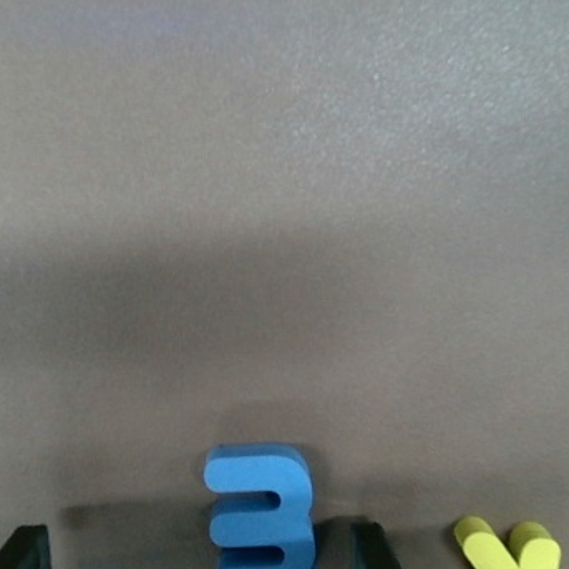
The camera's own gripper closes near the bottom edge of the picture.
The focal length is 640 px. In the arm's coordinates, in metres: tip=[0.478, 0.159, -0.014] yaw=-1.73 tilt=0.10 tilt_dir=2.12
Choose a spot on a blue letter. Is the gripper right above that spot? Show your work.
Blue letter: at (262, 528)
Where the gripper would land: (200, 544)
Gap right in the picture ≈ 0.016 m
Gap up in the picture ≈ 0.013 m
Picture right, in the arm's axes = (cos(yaw), sin(yaw)) = (cos(-1.73), sin(-1.73)) = (-0.159, -0.987)
Picture up, in the arm's axes = (-sin(yaw), cos(yaw)) = (0.987, -0.159)
Move = gap right × picture right + gap up × picture up = 0.016 × (-0.159, -0.987) + 0.013 × (0.987, -0.159) = (0.010, -0.018) m
New position = tip + move = (0.478, 0.159) + (0.010, -0.018) = (0.488, 0.141) m
Distance to move = √(0.010² + (-0.018)²) = 0.021 m
Lined up (within 0.02 m)? 0.021 ≥ 0.02, so no
